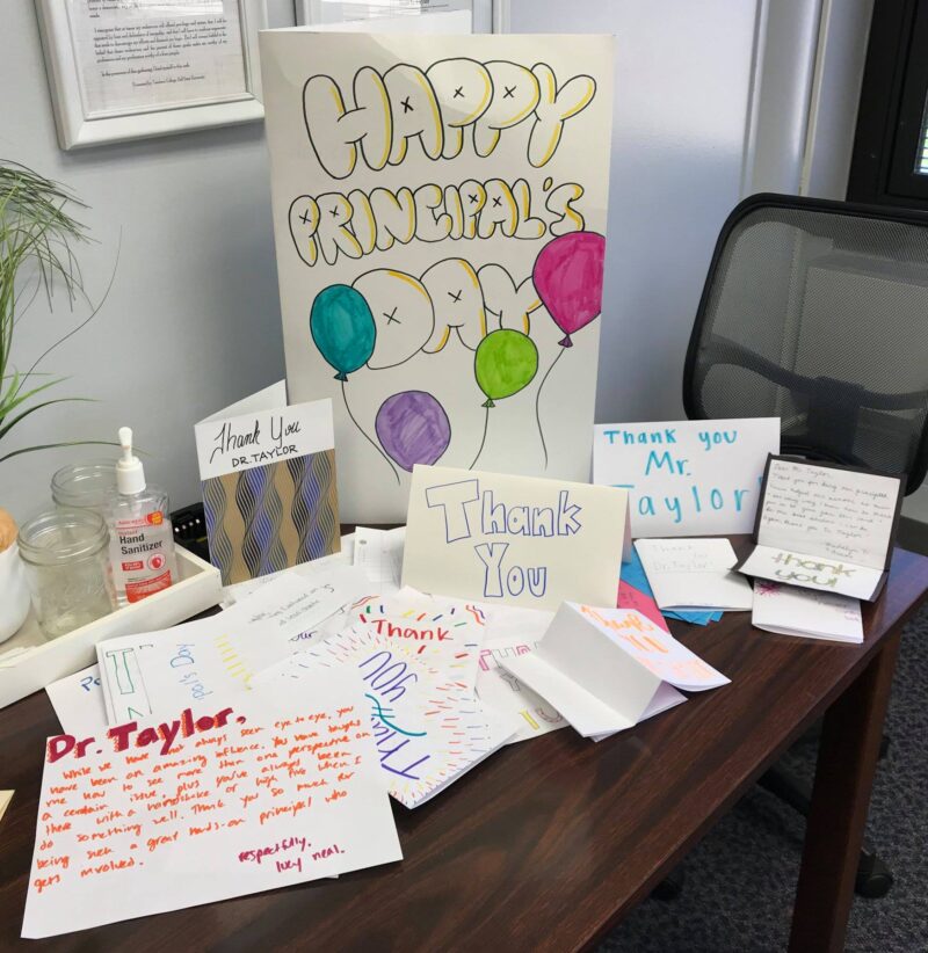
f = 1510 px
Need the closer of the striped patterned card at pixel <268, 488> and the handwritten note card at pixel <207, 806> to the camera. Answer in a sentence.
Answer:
That would be the handwritten note card.
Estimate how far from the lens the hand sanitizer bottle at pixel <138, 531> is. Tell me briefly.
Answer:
Approximately 1.37 m.
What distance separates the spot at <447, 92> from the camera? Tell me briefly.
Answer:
Estimated at 1.43 m.
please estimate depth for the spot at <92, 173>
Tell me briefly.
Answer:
Depth: 1.42 m.
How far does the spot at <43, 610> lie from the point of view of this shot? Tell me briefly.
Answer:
Maybe 1.35 m.
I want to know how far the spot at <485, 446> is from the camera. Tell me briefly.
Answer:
Estimated at 1.57 m.
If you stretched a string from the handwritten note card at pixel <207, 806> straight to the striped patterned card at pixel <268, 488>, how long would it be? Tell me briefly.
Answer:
Estimated: 0.36 m.
